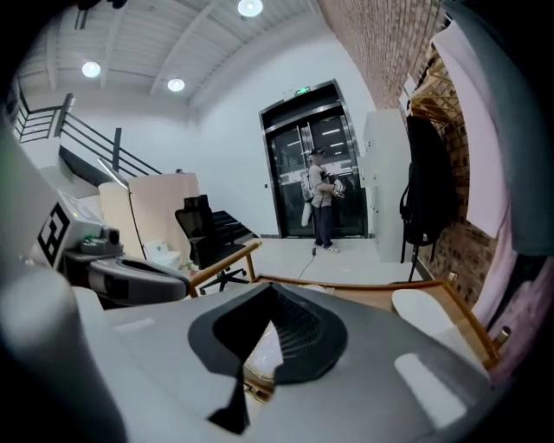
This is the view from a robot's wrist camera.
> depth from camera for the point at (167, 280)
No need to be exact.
10cm
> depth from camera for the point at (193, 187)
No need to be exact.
230cm
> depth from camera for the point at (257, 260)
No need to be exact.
215cm
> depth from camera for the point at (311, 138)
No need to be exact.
242cm
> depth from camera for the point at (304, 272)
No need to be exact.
159cm
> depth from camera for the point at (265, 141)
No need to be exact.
272cm
